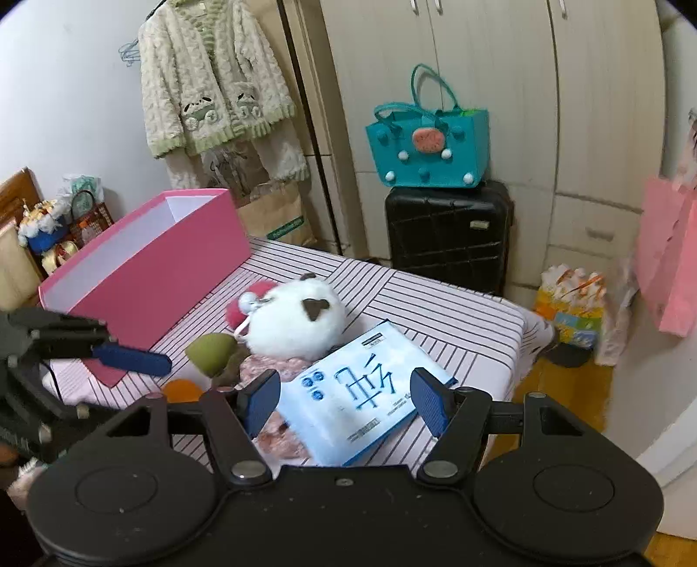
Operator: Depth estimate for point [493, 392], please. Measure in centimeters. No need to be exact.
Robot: ~23 cm.
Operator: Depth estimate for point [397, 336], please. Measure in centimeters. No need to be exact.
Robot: ~27 cm.
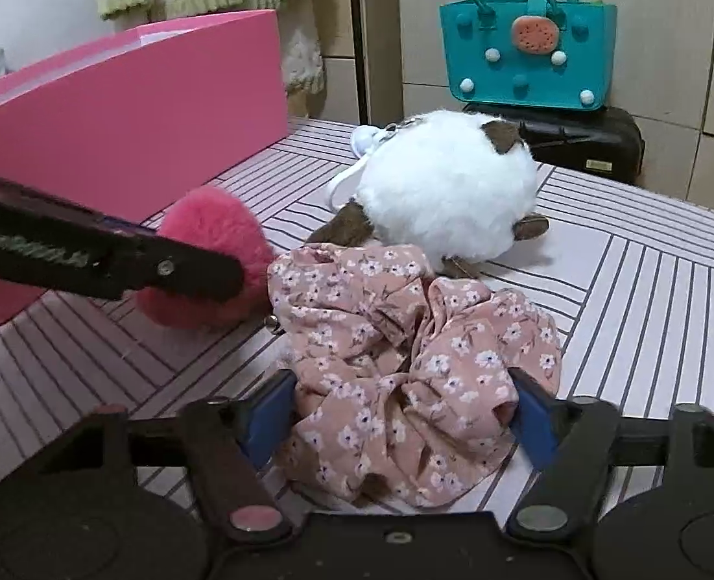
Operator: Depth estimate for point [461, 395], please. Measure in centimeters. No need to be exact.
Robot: ~12 cm.
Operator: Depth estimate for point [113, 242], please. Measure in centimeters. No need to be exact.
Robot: ~12 cm.
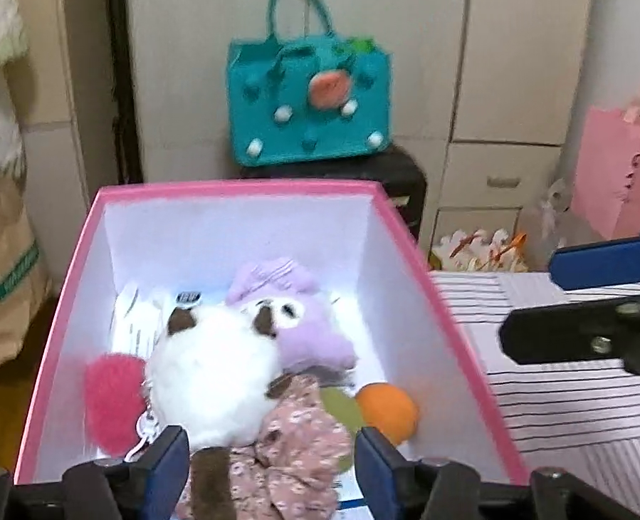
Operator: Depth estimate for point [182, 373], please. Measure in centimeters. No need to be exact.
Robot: ~27 cm.
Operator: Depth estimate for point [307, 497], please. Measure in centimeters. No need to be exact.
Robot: ~24 cm.
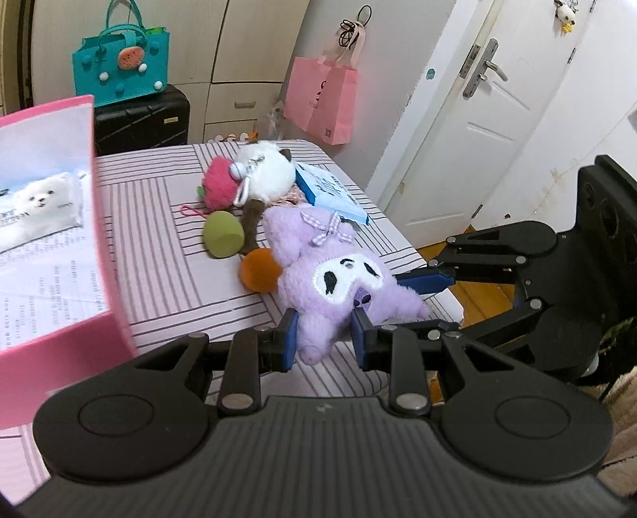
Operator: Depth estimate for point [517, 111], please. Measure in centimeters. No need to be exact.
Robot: ~99 cm.
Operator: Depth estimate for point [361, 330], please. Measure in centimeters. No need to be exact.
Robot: ~12 cm.
